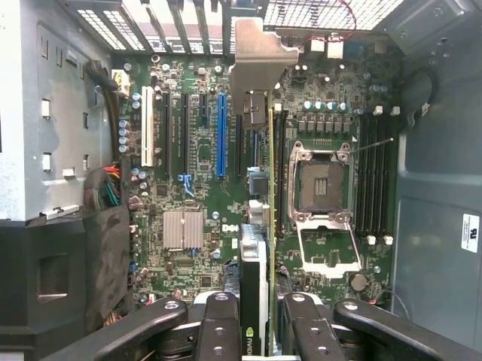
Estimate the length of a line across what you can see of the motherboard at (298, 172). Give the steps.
Actual size ≈ 30.3 cm
Edges: (131, 169), (394, 174)
Size in the image = sqrt((394 - 131)^2 + (174 - 169)^2) = 263 px
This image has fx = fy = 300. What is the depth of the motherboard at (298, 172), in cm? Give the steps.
Depth = focal length * actual size / size in the image = 300 * 30.3 / 263 = 34.6 cm
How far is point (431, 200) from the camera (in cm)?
29.2
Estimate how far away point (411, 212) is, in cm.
32.2
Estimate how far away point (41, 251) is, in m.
0.196
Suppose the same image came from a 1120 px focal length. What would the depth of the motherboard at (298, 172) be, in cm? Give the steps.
Depth = focal length * actual size / size in the image = 1120 * 30.3 / 263 = 129.0 cm
